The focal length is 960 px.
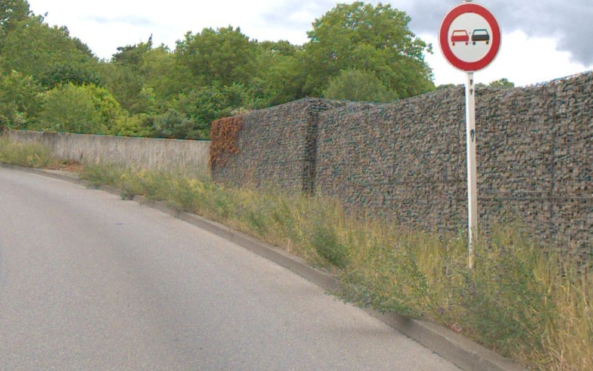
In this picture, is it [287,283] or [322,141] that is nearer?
[287,283]

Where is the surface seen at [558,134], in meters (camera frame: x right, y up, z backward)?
(2.32, 0.44, -8.87)

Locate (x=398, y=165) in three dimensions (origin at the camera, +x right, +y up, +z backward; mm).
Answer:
(1313, 246, -12703)

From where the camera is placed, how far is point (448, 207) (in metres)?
11.2

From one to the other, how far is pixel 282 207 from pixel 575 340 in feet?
27.3

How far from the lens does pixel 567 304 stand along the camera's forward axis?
634 cm

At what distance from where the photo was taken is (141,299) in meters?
9.12

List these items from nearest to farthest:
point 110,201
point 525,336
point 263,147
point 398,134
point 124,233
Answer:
1. point 525,336
2. point 398,134
3. point 124,233
4. point 263,147
5. point 110,201

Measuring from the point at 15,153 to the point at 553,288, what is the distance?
3040 cm

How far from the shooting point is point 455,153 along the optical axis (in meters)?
10.9

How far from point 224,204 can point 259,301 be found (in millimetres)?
7367

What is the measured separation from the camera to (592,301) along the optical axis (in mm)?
6265

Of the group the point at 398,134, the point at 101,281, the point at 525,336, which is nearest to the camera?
the point at 525,336

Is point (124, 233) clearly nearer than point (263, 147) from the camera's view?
Yes

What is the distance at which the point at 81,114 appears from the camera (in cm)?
6395

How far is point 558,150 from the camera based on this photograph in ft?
29.1

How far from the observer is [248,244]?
535 inches

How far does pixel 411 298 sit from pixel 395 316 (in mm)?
324

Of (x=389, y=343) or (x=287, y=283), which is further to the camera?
(x=287, y=283)

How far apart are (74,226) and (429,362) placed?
33.2 feet

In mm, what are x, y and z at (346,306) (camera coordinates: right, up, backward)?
(455, -1051, -8966)

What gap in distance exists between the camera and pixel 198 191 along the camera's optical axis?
19.1 m

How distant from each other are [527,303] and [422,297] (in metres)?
1.29
